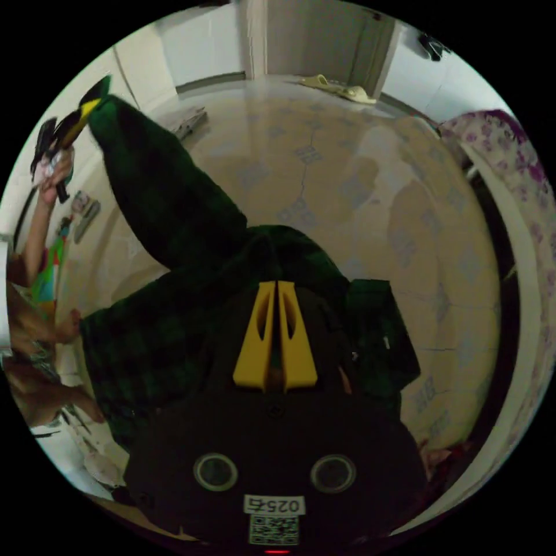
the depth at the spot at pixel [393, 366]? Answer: About 226 mm
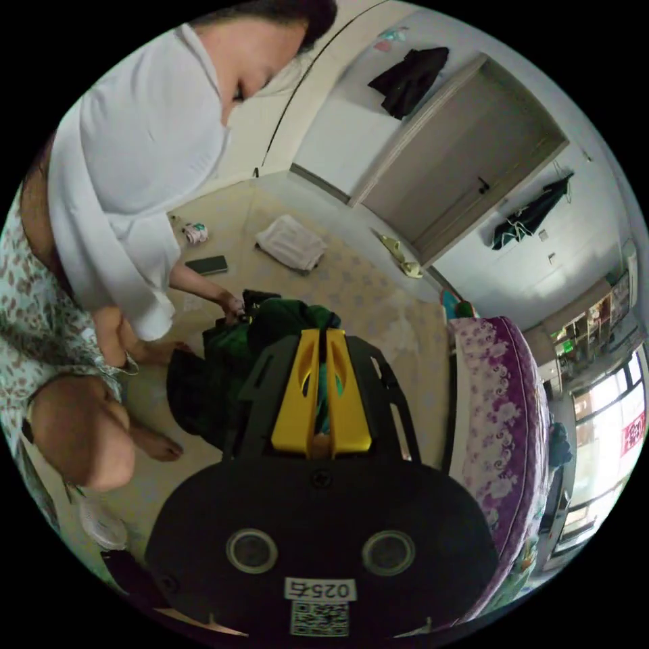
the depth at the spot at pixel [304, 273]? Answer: About 1030 mm
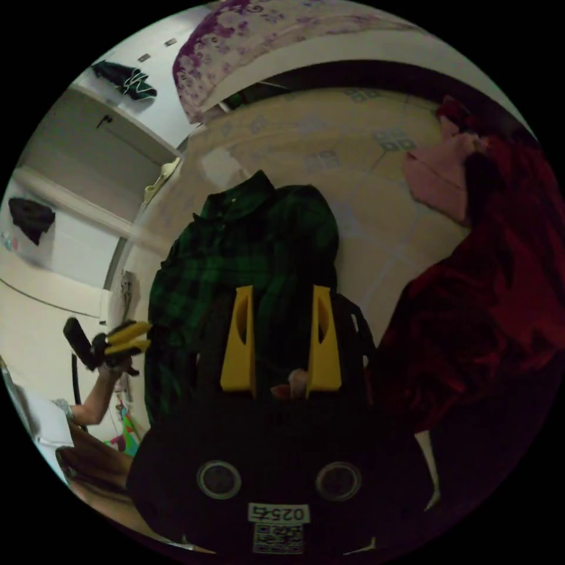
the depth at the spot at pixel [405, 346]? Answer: About 148 mm
